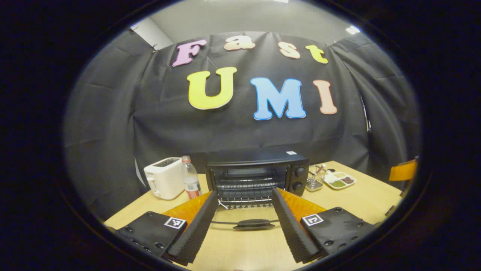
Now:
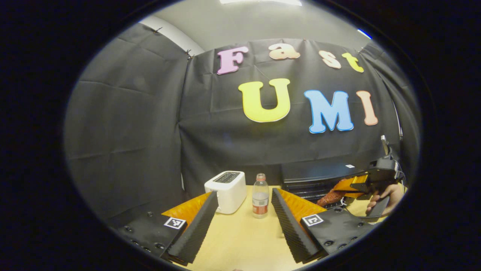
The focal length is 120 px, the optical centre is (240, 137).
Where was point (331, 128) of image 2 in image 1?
[279, 115]
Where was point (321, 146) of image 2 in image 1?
[268, 133]
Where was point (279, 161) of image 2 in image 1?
[223, 148]
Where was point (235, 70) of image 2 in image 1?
[188, 62]
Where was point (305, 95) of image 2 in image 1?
[251, 82]
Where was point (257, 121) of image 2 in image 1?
[200, 108]
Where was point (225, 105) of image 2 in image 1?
[174, 94]
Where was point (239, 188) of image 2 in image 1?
[178, 173]
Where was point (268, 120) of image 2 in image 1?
[210, 107]
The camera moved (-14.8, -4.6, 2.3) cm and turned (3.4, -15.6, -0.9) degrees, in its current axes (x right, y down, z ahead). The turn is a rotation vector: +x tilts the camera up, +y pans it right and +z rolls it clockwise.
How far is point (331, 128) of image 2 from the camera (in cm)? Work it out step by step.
Same point in image 1: (279, 115)
Lens distortion: too large to triangulate
Depth by eye ≈ 59.3 cm
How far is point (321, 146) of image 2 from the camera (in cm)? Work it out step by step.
Same point in image 1: (268, 133)
Lens distortion: too large to triangulate
Depth by eye ≈ 61.4 cm
